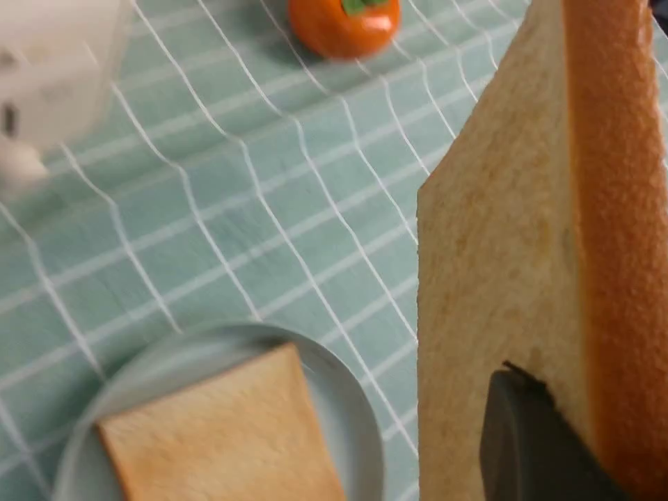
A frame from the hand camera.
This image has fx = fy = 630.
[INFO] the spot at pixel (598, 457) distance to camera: 8.6 cm
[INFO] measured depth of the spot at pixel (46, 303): 34.5 cm
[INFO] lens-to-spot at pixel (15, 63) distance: 24.8 cm
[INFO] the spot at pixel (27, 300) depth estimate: 34.0 cm
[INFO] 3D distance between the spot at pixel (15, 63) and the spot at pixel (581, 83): 22.7 cm
